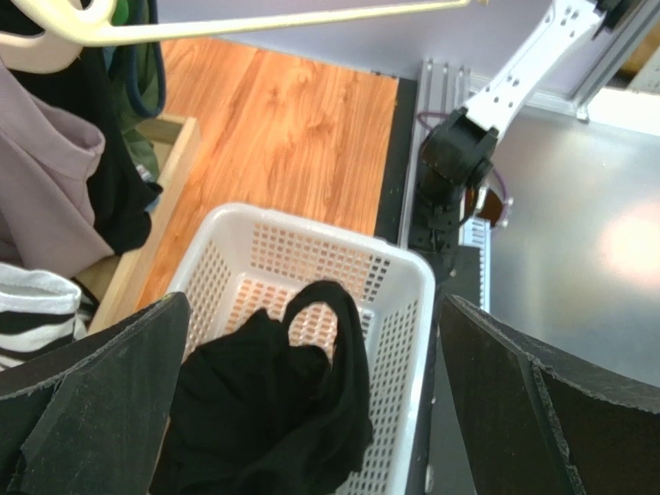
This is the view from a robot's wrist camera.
1. How much farther from the viewer is the point at [500, 306] than the point at [113, 355]?
0.510 meters
2. From the camera, how far is the point at [263, 170]?
0.669 meters
3. How far is it from the point at [562, 55] over to the point at [263, 170]?
0.414 meters
4. How far is the point at [562, 55] from where the picture was taken?
0.534 meters
5. What's the distance to the point at [437, 190] from the camera position?
0.627 meters
